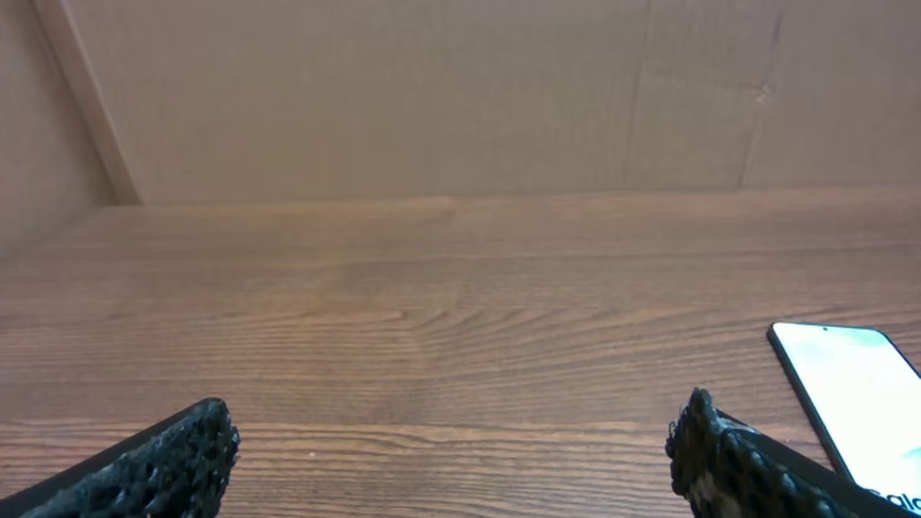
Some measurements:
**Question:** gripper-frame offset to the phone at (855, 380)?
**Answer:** 0.258 metres right, then 0.132 metres down, then 0.167 metres forward

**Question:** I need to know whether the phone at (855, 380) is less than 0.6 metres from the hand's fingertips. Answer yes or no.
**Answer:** yes

